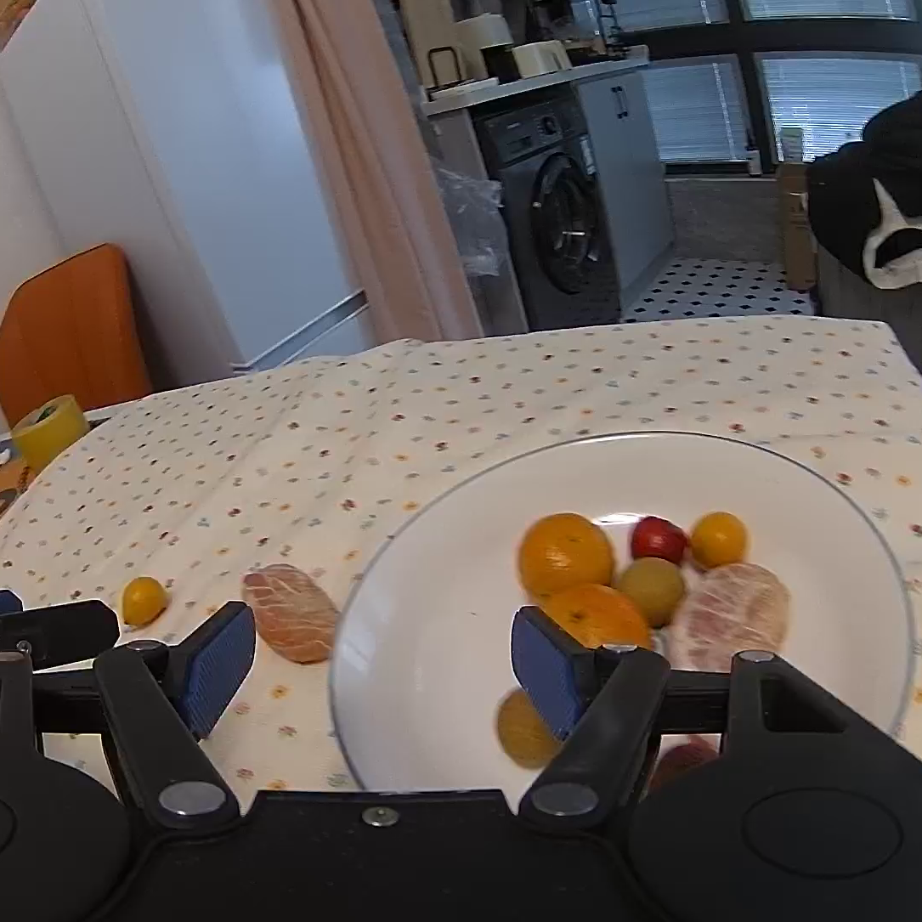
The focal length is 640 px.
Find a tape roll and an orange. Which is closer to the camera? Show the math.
Tape roll: at (53, 427), depth ≈ 57.1 cm
Orange: at (562, 553), depth ≈ 23.1 cm
Comparison: 23.1 < 57.1
Closer: orange
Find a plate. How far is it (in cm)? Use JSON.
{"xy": [421, 675], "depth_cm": 23.2}
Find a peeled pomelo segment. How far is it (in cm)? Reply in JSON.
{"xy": [737, 610], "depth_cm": 19.4}
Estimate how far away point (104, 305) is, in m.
1.074
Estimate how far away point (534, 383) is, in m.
0.422
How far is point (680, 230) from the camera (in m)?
2.372
